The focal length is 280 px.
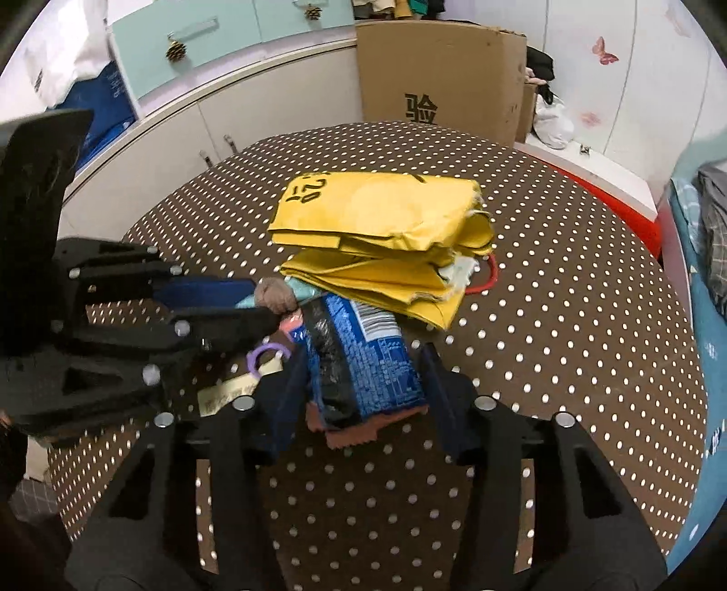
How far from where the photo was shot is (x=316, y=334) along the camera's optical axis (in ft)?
0.373

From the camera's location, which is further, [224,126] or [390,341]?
[224,126]

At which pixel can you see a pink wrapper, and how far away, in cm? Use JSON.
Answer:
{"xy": [359, 432], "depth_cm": 9.8}

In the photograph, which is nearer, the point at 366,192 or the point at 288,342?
the point at 366,192

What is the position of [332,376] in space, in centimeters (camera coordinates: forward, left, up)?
(10.2, 1.2, -3.7)

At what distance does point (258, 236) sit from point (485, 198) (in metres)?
0.173

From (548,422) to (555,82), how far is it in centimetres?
140.7

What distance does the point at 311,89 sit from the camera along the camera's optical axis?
0.647 meters

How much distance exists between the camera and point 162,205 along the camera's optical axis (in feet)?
0.825

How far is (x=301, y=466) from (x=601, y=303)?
7.53 inches

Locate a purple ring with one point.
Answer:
(264, 359)

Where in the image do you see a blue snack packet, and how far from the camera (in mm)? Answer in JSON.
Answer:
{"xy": [364, 359], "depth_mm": 105}

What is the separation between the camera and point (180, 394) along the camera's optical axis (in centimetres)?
12.2

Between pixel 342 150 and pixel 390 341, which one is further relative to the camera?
pixel 342 150

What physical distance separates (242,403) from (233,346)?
0.044 meters

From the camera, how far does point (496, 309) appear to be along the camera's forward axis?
13.8 centimetres

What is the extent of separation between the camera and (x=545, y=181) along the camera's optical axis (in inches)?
8.08

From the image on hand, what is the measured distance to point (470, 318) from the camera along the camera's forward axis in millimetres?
137

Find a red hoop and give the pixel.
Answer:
[486,277]

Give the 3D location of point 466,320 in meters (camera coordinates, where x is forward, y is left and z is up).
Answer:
(0.137, -0.053, -0.021)

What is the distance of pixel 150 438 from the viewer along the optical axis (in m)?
0.051
